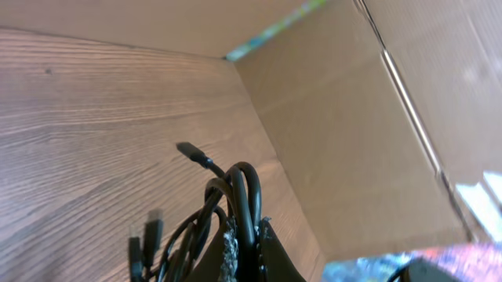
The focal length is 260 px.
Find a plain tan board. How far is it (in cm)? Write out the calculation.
Pixel: (194, 27)
Endpoints: (20, 28), (264, 28)
Size in the image = 264 - 20 = 244 px
Real size ≈ 58.1 cm
Depth = focal length × real size / size in the image = 260 × 58.1 / 244 = 61.9 cm
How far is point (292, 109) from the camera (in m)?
0.867
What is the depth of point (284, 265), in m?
0.061
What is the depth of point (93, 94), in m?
0.431
